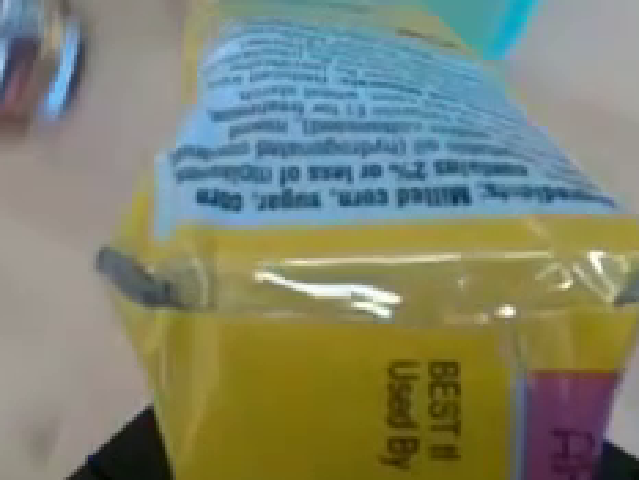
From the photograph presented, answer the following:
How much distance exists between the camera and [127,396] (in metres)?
0.38

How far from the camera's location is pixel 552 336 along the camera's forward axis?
0.204 feet

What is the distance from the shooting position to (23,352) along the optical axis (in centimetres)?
38.6

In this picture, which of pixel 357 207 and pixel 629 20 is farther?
pixel 629 20

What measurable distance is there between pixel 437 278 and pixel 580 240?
1.1 centimetres

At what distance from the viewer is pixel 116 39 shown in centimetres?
36.5

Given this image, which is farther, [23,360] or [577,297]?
[23,360]

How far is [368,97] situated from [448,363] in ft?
0.10

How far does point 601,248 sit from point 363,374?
0.061 feet

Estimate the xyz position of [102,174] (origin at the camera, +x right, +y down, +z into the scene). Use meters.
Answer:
(-0.092, -0.028, 0.372)

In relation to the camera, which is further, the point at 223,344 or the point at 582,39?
the point at 582,39

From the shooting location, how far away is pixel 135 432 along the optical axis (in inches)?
3.17

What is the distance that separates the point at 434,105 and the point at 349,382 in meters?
0.03

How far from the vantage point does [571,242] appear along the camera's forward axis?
0.06 metres

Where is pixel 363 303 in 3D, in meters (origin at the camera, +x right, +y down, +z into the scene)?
(0.003, 0.004, 0.061)

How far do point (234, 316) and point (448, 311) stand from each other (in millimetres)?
15

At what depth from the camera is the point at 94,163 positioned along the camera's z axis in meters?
0.37

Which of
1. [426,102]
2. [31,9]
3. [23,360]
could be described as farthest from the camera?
[23,360]

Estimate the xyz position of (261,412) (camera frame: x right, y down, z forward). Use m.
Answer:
(-0.004, 0.012, 0.062)

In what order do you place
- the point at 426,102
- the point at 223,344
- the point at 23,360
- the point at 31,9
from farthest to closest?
the point at 23,360
the point at 31,9
the point at 426,102
the point at 223,344

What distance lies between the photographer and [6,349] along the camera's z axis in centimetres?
38.7

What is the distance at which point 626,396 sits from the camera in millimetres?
349
